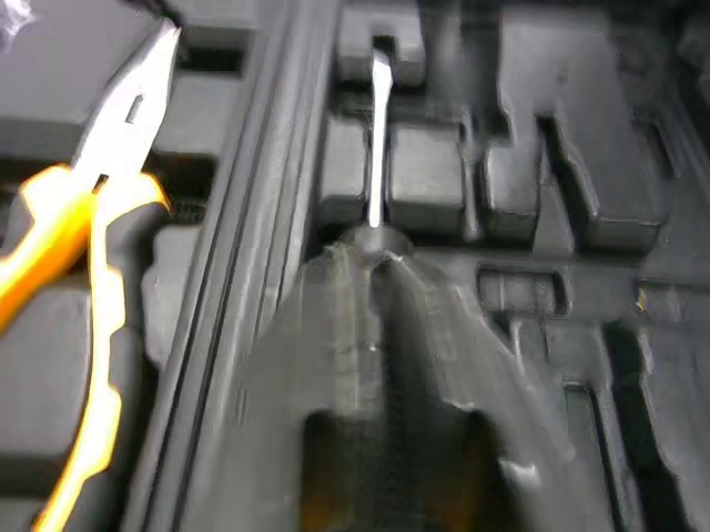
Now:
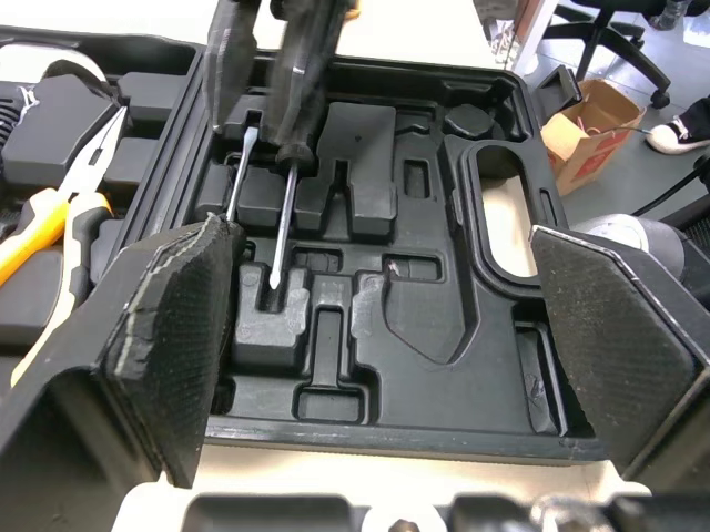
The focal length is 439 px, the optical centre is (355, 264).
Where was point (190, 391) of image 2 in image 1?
on the gripper
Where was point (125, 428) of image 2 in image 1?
on the gripper
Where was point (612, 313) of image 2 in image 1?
on the gripper
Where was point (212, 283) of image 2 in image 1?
on the gripper
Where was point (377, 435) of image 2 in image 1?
out of view
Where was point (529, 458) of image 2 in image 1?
out of view
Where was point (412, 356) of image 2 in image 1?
out of view
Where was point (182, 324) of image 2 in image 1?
on the gripper
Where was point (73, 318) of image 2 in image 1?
on the gripper
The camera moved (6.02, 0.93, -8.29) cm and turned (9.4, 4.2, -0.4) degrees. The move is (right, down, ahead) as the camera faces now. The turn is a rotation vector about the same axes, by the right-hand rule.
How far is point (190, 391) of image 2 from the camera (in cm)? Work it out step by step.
Same point in image 1: it moves with the camera, so can't triangulate
Estimated depth ≈ 7.1 cm
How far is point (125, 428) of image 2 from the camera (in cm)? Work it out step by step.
Same point in image 1: it moves with the camera, so can't triangulate
Estimated depth ≈ 5.8 cm
